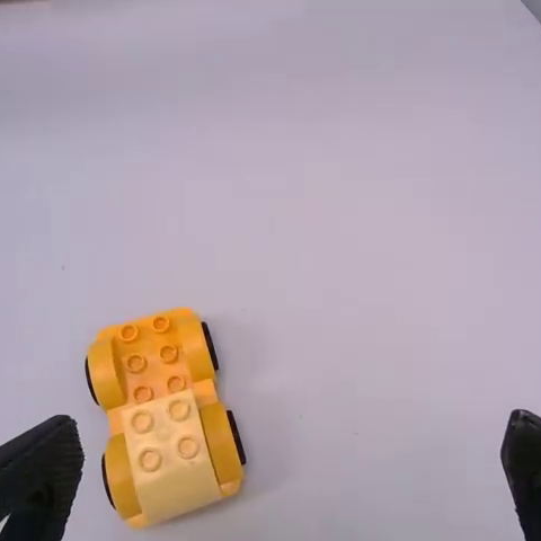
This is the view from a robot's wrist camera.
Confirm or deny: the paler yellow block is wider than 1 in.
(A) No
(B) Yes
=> (B) Yes
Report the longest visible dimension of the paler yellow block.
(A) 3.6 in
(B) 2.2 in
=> (A) 3.6 in
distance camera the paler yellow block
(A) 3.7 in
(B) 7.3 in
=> (B) 7.3 in
